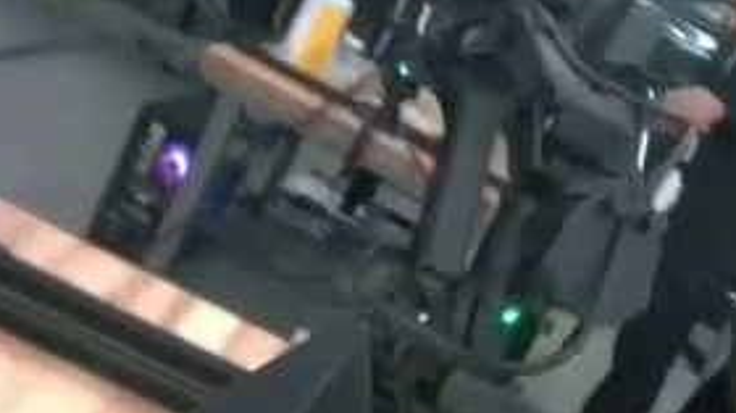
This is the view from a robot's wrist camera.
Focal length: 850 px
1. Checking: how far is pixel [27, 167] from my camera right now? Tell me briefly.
The distance between the lens and pixel [27, 167] is 298.6 cm.
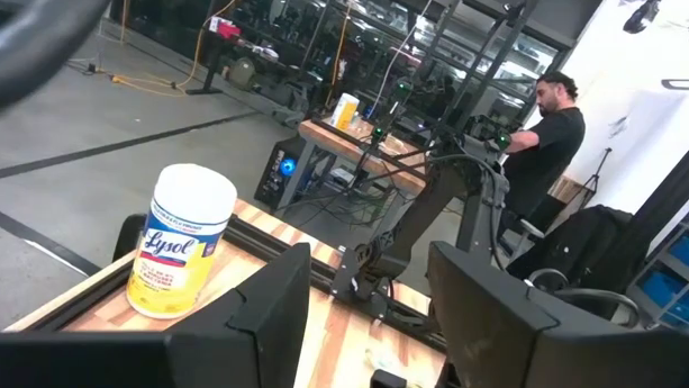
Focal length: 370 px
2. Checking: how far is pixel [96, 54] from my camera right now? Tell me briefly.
The distance between the lens and pixel [96, 54] is 395.1 cm.
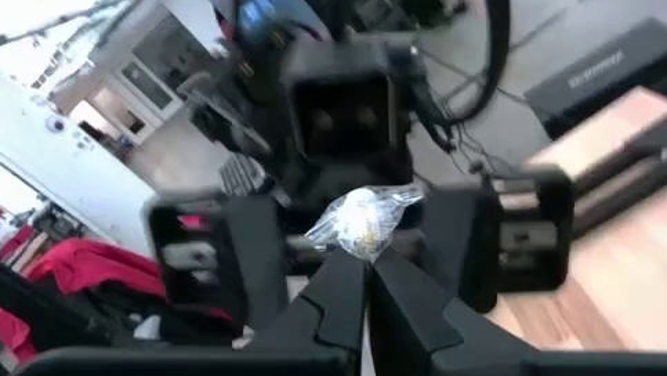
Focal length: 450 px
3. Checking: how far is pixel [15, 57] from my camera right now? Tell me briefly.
The distance between the lens and pixel [15, 57] is 407.9 cm.
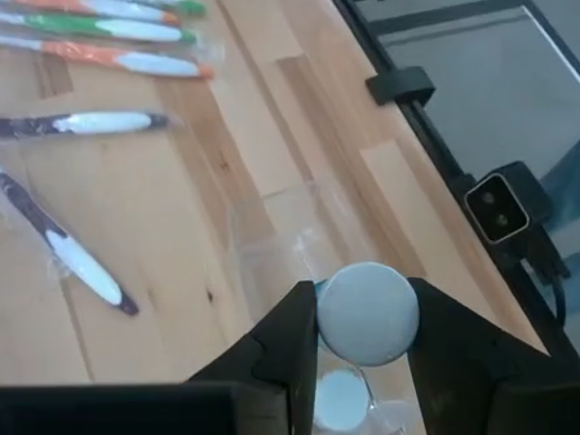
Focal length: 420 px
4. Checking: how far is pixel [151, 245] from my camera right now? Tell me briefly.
The distance between the lens and pixel [151, 245] is 27.5 cm.
